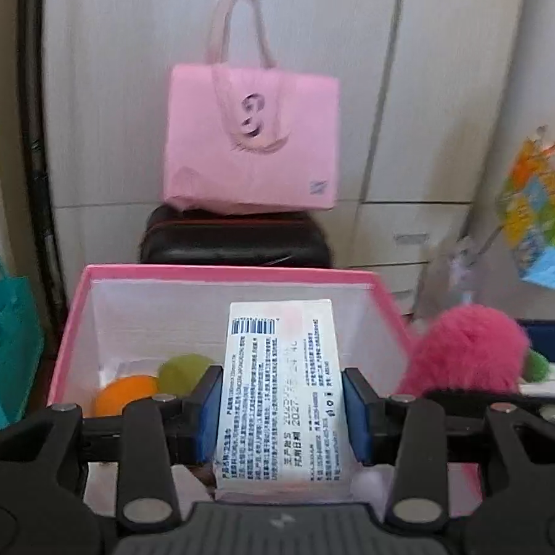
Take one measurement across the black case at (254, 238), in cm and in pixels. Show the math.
Actual size: about 34.0 cm
Endpoints: (144, 233), (326, 242)
Size in the image = sqrt((326 - 144)^2 + (242 - 233)^2) = 182 px
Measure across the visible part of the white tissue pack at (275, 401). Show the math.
Actual size: about 3.5 cm
Endpoints: (222, 403), (343, 400)
Size in the image = sqrt((343 - 222)^2 + (403 - 400)^2) = 121 px
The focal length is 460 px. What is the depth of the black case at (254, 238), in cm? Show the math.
Depth = focal length * actual size / size in the image = 460 * 34.0 / 182 = 85.9 cm
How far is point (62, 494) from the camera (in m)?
0.060
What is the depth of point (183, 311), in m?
0.312
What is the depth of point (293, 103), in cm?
80.4
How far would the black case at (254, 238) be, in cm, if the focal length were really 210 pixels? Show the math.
Depth = focal length * actual size / size in the image = 210 * 34.0 / 182 = 39.2 cm
